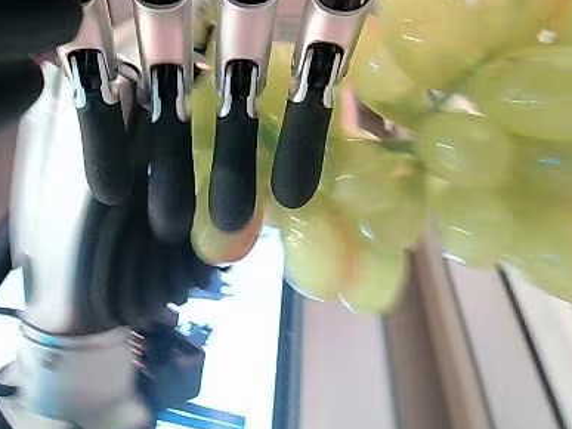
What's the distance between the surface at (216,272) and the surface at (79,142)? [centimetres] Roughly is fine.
10cm.
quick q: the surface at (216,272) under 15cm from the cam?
No.
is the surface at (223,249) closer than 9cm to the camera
No.
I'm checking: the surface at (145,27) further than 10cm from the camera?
Yes.
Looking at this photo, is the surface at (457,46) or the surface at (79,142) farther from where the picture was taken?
The surface at (79,142).
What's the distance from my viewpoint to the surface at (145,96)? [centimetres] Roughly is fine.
14cm.
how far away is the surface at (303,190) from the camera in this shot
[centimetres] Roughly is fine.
14cm.
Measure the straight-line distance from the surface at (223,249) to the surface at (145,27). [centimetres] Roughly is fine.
7cm.
